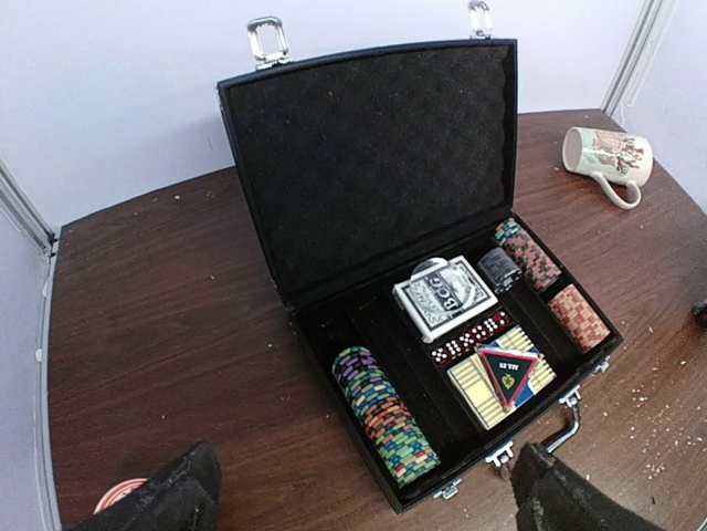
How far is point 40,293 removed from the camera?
0.41m

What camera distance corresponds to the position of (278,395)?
0.33 metres

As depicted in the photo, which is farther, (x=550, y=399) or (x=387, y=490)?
(x=550, y=399)

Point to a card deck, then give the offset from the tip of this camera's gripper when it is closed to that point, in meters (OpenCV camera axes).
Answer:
(445, 297), offset (0.080, -0.033, 0.265)

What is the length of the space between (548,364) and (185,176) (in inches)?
20.50

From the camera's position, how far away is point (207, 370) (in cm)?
33.6

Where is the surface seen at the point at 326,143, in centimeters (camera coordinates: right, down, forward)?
(-3.0, -10.8, 28.8)

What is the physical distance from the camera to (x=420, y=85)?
0.30m

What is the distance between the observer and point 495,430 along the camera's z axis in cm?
29.2

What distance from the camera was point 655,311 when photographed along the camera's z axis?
39.4cm

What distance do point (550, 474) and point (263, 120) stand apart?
0.885 ft

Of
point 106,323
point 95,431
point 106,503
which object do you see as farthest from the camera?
point 106,323

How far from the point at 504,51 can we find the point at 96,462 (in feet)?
1.91

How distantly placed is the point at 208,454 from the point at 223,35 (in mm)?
448

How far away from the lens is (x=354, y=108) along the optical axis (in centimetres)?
28.3

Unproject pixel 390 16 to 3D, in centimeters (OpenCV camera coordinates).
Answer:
(3.7, -34.7, 41.4)

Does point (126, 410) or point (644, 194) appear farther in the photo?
point (644, 194)

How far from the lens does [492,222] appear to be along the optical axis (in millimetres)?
411
